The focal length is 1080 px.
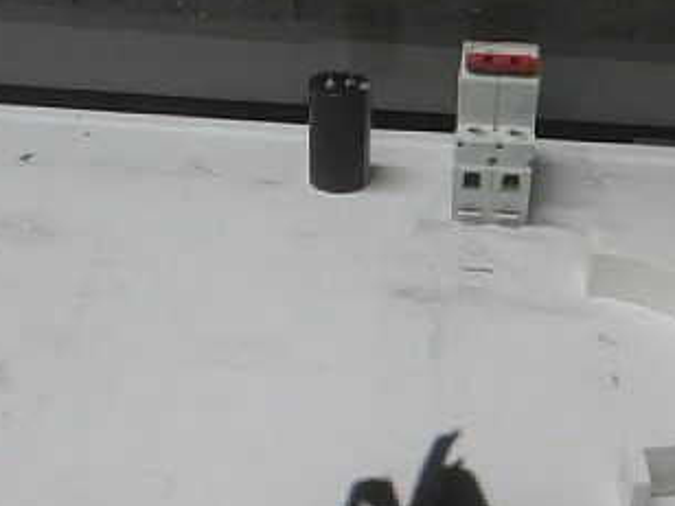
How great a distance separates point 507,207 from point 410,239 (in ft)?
0.154

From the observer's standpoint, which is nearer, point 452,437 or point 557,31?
point 452,437

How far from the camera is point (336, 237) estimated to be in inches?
18.99

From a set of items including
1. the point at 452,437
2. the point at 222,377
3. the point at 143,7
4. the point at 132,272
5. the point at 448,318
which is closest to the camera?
the point at 452,437

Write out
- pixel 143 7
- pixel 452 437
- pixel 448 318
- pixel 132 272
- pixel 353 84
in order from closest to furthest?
pixel 452 437 → pixel 448 318 → pixel 132 272 → pixel 353 84 → pixel 143 7

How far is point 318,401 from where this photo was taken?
38.6cm

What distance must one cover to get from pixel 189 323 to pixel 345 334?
0.202 feet

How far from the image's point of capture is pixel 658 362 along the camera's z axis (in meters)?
0.405

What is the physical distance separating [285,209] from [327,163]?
30mm

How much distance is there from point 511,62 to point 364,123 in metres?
0.076

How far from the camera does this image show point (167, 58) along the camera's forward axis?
0.587 metres

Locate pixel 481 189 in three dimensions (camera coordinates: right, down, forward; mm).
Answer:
(64, -29, 481)

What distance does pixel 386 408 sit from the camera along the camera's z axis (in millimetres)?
383

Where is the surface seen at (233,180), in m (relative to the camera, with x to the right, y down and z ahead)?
(-0.050, -0.035, 0.527)

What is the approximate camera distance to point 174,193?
51.4 centimetres

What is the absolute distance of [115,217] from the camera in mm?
497

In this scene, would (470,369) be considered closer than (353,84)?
Yes

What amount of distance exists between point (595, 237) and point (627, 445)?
5.10 inches

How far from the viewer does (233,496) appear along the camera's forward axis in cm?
34.6

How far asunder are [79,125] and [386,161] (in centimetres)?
16.3

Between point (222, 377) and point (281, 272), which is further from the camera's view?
point (281, 272)

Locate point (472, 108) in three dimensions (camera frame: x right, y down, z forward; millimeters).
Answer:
(60, -64, 476)

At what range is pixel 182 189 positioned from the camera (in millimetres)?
519
